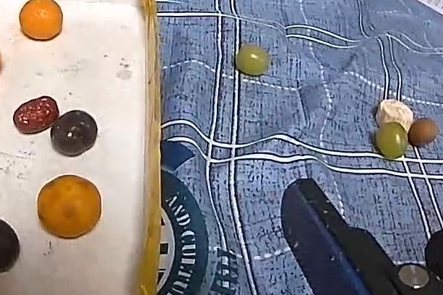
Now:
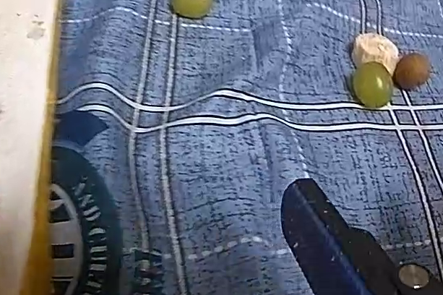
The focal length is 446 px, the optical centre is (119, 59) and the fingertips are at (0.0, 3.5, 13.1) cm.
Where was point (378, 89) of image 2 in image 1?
[395, 144]
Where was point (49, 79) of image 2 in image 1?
[155, 113]
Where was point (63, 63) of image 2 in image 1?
[151, 101]
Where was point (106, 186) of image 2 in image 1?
[195, 200]
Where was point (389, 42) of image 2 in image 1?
[406, 107]
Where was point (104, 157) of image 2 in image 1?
[192, 178]
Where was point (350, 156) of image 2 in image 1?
[372, 193]
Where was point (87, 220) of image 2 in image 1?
[179, 225]
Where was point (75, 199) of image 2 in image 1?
[169, 208]
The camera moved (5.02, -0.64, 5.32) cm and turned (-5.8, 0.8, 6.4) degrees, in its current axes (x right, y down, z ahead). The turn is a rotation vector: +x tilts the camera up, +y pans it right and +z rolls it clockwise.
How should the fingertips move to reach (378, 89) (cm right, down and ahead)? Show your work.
Match in image 1: (395, 144)
Lens distortion: too large to triangulate
Depth by eye ≈ 21.5 cm
Right of the camera ≈ 14.2 cm
Down from the camera ≈ 1.7 cm
From the fingertips = (right, down, depth) − fingertips = (14.2, 1.7, 21.5) − (0.0, 3.5, 13.1) = (14.2, -1.8, 8.4) cm
Between the fingers? no
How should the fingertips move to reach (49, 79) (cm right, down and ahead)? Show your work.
Match in image 1: (155, 113)
Lens distortion: small
Corrected for the turn = (155, 113) rotated by (5.8, -0.8, -6.4) degrees = (152, 64)
Disparity in x = 152 − 49 = 103 px
Pixels from centre = 152 − 119 = 33 px
Depth = (focal length × move right − pixels from centre × move ahead) ÷ disparity = (446 × 5.02 − 33 × 5.32) ÷ 103 = (2238.92 − 175.56) ÷ 103 = 2063.36 ÷ 103 = 20.0 cm
Right of the camera = (x − centre x) × depth ÷ focal length = (49 − 119) × 20.0 ÷ 446 = -3.1 cm
Down from the camera = (y − centre y) × depth ÷ focal length = (79 − 59) × 20.0 ÷ 446 = 0.9 cm
From the fingertips = (right, down, depth) − fingertips = (-3.1, 0.9, 20.0) − (0.0, 3.5, 13.1) = (-3.1, -2.6, 6.9) cm
Between the fingers? no
